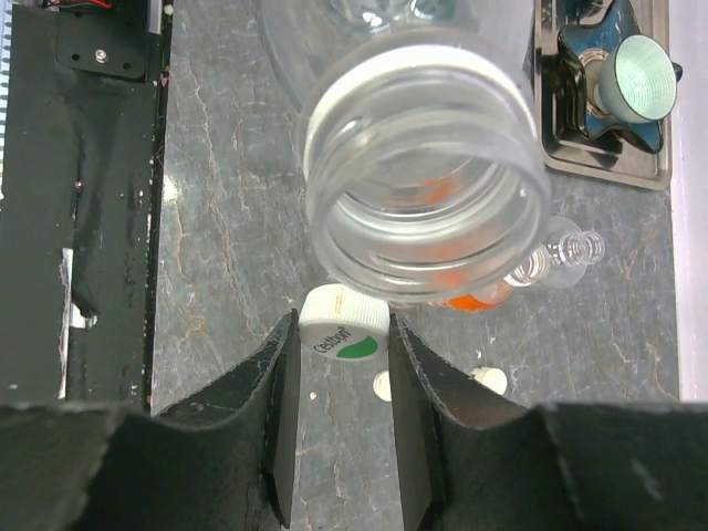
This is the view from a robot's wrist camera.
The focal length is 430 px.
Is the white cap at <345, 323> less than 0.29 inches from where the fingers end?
No
